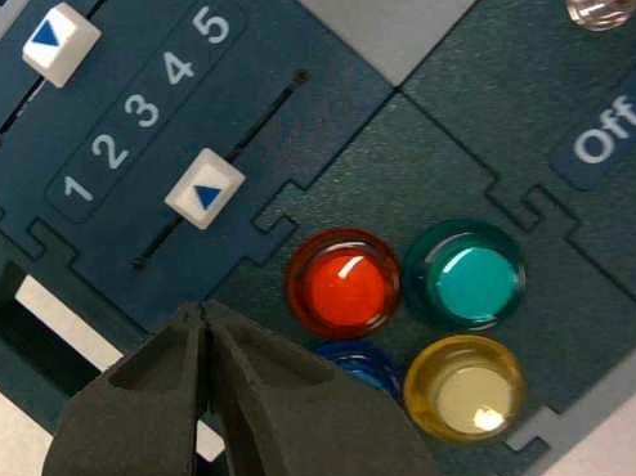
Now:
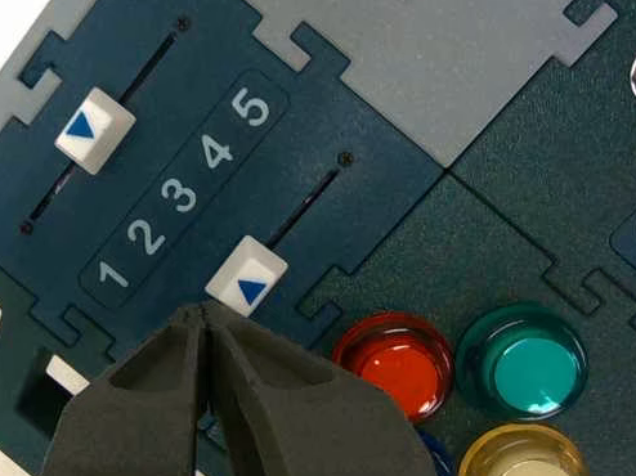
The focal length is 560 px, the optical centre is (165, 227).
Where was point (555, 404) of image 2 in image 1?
[495, 315]
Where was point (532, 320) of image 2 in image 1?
[476, 235]
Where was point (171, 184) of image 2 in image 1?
[135, 100]
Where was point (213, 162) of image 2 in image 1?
[174, 79]
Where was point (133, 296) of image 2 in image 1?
[97, 210]
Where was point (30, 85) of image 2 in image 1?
[0, 2]
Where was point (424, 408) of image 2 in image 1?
[372, 320]
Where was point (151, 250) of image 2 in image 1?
[114, 164]
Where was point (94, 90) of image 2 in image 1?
[62, 4]
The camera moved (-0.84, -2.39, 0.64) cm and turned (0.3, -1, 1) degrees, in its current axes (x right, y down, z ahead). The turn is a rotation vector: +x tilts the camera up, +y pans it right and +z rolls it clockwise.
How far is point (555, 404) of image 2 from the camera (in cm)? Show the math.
Same point in image 1: (495, 315)
Lens distortion: small
Without the rotation = (495, 315) rotated by (-0.3, 1, -1) degrees = (510, 313)
Parallax in y = 313 - 404 = -91 px
Pixels from centre = 313 - 227 = 86 px
Depth = (focal length * move down - pixels from centre * move ahead) / parallax = (560 * (-2.39) - 86 * 0.64) / (-91) = (-1338.4 - 55.04) / (-91) = -1393.44 / (-91) = 15.3 cm
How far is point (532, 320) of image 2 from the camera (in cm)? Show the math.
Same point in image 1: (476, 235)
Lens distortion: small
Without the rotation = (476, 235) rotated by (-0.3, 1, -1) degrees = (489, 232)
Parallax in y = 232 - 320 = -88 px
Pixels from centre = 232 - 227 = 5 px
Depth = (focal length * move down - pixels from centre * move ahead) / parallax = (560 * (-2.39) - 5 * 0.64) / (-88) = (-1338.4 - 3.2) / (-88) = -1341.6 / (-88) = 15.2 cm
